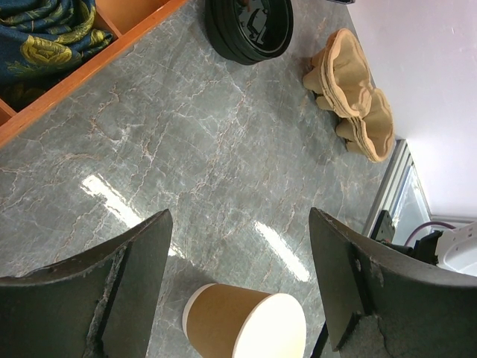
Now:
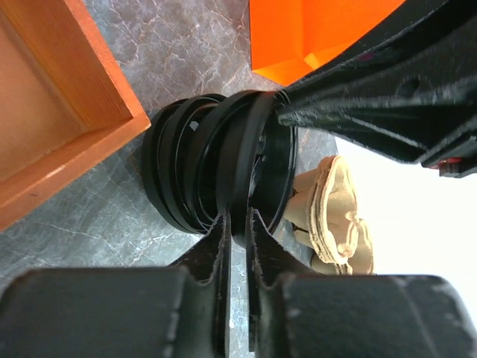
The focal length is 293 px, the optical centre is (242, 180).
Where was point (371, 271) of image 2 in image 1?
[390, 135]
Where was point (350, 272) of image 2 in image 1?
[364, 127]
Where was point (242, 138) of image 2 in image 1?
out of view
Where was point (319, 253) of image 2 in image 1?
[333, 107]
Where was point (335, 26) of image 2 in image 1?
out of view
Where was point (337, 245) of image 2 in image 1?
[350, 103]
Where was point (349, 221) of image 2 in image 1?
[362, 87]
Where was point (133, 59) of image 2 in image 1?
out of view
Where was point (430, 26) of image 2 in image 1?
out of view
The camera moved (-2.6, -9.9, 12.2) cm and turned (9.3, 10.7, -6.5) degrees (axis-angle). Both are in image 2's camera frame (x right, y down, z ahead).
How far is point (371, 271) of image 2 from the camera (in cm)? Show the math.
In image 1: (390, 135)
Lens distortion: small
Without the rotation = (390, 135) rotated by (-9.3, -10.7, 6.5) degrees = (327, 197)
Disparity in y = 197 - 271 = -74 px
Pixels from centre = 197 - 180 = 17 px
Depth = (focal length × move down - pixels from centre × move ahead) / disparity = (293 × (-9.9) - 17 × 12.2) / (-74) = (-2900.7 - 207.4) / (-74) = -3108.1 / (-74) = 42.0 cm
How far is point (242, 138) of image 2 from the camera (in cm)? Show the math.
In image 1: out of view, so can't triangulate
Estimated depth ≈ 13.6 cm
